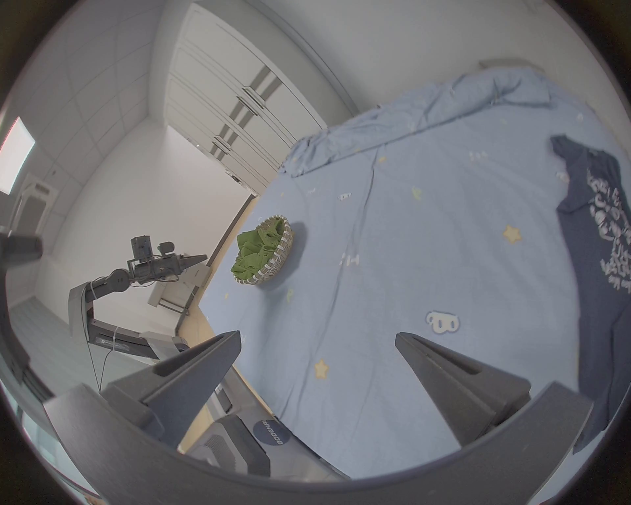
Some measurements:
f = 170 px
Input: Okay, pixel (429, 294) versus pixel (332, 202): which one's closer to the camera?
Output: pixel (429, 294)
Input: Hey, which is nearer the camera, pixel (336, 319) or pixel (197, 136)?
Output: pixel (336, 319)
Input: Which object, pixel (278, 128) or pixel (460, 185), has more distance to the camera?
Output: pixel (278, 128)
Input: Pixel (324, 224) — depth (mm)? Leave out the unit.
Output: 526
